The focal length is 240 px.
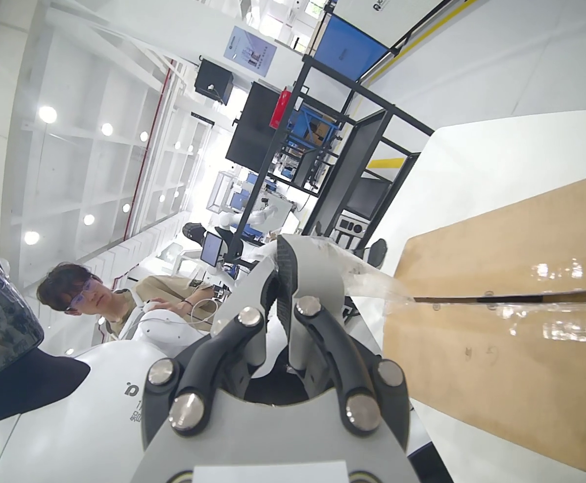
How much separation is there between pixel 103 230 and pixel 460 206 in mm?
5579

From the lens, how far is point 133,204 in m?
4.808

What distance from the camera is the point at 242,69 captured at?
3360 mm

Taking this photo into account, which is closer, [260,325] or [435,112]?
[260,325]

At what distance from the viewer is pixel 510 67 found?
1214 millimetres

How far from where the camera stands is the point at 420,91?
206.3 centimetres

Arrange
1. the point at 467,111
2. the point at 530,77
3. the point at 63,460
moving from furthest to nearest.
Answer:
the point at 467,111, the point at 530,77, the point at 63,460

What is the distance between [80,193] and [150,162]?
4.590 feet

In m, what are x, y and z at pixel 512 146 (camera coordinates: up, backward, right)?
(0.189, -0.451, 0.440)

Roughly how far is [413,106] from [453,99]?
52.2 cm

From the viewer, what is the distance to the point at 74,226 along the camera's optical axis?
373.9 cm

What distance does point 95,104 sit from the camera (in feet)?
11.083

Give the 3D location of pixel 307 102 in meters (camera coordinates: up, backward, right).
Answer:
(0.633, -1.080, 0.067)

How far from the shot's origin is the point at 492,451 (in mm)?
297

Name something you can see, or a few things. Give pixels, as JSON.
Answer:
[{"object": "box", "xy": [494, 354]}, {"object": "tape", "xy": [372, 281]}]

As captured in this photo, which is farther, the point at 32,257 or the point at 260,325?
the point at 32,257

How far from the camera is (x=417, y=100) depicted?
2053 millimetres
